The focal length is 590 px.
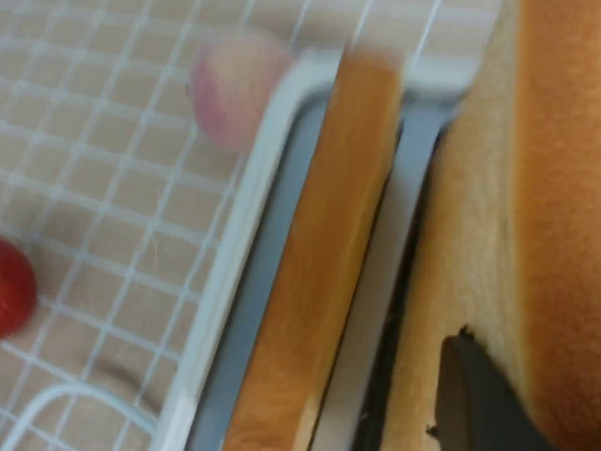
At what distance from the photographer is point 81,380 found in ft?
1.360

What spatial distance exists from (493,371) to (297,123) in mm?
143

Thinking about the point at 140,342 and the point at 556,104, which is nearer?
the point at 556,104

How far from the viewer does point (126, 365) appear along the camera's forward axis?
40.5cm

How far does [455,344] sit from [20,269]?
0.370 metres

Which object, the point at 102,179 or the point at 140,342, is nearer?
the point at 140,342

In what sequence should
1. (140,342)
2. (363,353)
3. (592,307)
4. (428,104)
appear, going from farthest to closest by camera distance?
1. (140,342)
2. (428,104)
3. (363,353)
4. (592,307)

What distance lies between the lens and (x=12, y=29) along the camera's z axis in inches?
22.24

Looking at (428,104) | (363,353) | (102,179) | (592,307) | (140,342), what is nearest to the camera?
(592,307)

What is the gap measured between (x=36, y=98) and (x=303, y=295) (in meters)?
0.459

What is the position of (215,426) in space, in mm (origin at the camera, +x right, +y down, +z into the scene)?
(-28, 66, 193)

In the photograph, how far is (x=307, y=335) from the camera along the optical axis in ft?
0.495

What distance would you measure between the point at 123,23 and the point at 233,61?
0.622ft

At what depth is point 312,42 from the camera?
43.7cm

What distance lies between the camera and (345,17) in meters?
0.434

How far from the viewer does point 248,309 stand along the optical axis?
0.201 meters

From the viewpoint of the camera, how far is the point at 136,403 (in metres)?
0.393

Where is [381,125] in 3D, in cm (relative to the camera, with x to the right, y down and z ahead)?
(2.2, -2.8, 16.6)

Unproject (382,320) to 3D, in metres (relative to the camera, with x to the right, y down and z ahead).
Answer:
(0.027, 0.031, 0.192)

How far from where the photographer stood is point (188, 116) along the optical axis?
463mm

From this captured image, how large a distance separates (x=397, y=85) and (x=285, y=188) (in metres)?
0.060

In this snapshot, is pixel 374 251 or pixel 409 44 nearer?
pixel 374 251
